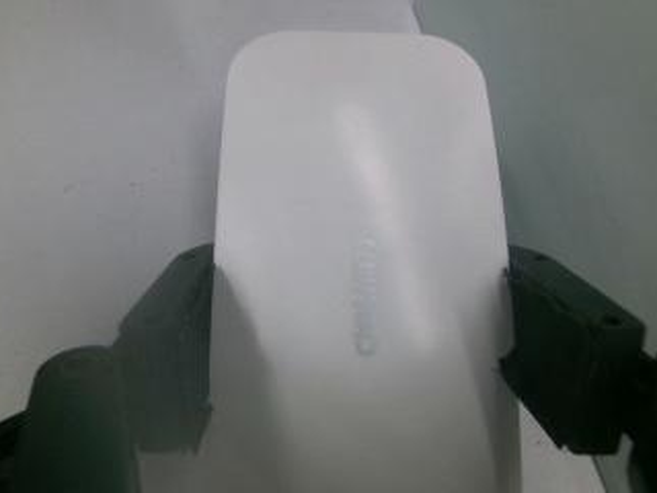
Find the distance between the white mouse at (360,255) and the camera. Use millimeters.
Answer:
81 mm
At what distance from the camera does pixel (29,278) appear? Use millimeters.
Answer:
123 mm
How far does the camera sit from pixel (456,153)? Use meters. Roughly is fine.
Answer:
0.09 m
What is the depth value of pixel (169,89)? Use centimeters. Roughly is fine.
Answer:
15 cm
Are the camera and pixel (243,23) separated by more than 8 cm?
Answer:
Yes
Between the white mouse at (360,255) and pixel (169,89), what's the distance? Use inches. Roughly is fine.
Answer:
4 in
